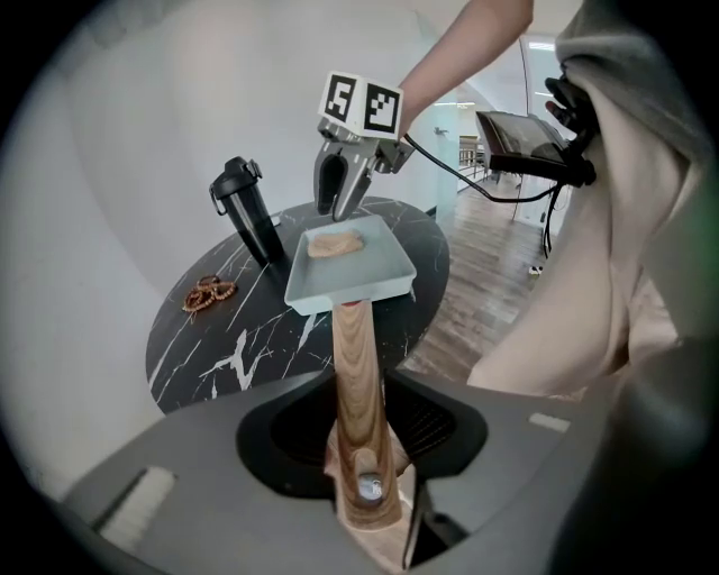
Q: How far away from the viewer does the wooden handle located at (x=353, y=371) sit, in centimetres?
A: Approx. 10.1 cm
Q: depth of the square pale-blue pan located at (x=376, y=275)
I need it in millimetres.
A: Approx. 248 mm
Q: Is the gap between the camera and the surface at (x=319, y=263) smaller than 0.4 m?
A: Yes
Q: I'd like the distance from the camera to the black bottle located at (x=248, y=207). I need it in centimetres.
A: Approx. 26.3 cm
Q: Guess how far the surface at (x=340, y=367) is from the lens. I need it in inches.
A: Approx. 4.0 in
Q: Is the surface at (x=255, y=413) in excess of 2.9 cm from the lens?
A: Yes
